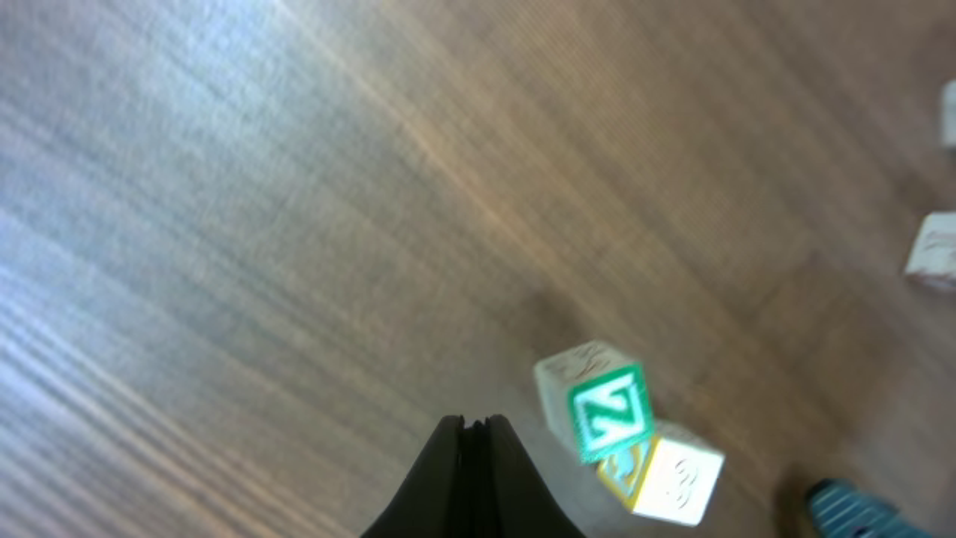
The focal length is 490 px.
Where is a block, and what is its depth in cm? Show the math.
Pixel: (592, 389)
Opposite edges: (576, 347), (613, 451)
Apparent span = √((613 - 576)² + (451 - 347)²) = 110 px
True span ≈ 4.0 cm
Depth = focal length · true span / apparent span = 490 · 4.0 / 110 = 17.8 cm
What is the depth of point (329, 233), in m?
0.17
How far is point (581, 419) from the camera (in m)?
0.17
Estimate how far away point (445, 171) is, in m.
0.18
